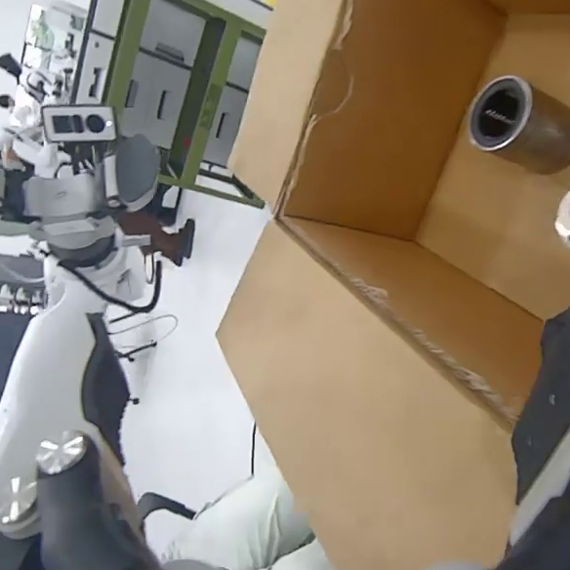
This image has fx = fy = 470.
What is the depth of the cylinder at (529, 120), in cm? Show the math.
True size ≈ 4.9 cm
Edge pixels: (506, 159), (546, 94)
Apparent size = √((546 − 506)² + (159 − 94)²) = 76 px
Depth = focal length × true size / apparent size = 470 × 4.9 / 76 = 30.3 cm
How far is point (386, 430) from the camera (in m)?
0.240
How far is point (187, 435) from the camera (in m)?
2.692
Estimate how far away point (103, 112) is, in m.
0.434
